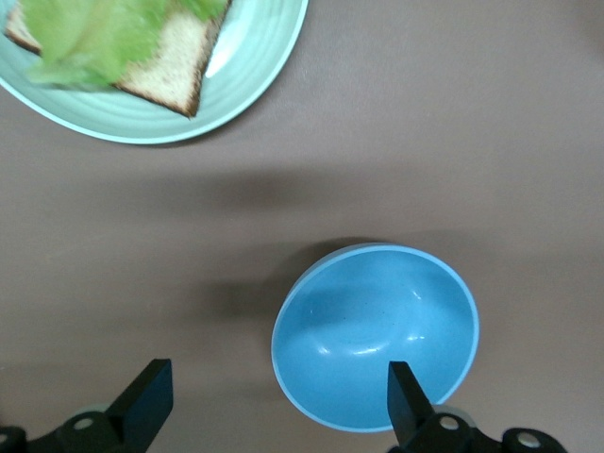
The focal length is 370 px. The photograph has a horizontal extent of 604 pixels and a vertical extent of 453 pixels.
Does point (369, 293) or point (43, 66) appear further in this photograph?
point (369, 293)

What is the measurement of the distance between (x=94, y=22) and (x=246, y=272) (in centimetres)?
17.4

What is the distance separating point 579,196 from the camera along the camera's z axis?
274 millimetres

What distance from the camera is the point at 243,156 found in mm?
247

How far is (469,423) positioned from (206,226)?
0.657 ft

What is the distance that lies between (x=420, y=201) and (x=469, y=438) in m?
0.19

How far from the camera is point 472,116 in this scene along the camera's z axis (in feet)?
0.83

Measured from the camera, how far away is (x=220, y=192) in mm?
252

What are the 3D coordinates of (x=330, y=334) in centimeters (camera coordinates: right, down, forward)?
(1.9, 7.8, 27.6)

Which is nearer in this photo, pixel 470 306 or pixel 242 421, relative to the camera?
pixel 470 306

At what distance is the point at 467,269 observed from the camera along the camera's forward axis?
0.28 metres

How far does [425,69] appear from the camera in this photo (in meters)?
0.24

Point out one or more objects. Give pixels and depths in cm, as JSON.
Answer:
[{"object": "blue bowl", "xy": [375, 325], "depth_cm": 27.8}]

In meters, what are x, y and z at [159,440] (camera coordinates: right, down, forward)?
(-0.119, 0.173, 0.298)

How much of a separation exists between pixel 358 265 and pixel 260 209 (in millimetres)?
79

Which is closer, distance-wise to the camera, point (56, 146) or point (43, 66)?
point (43, 66)

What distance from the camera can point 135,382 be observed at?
12.8 centimetres

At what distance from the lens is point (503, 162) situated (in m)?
0.26
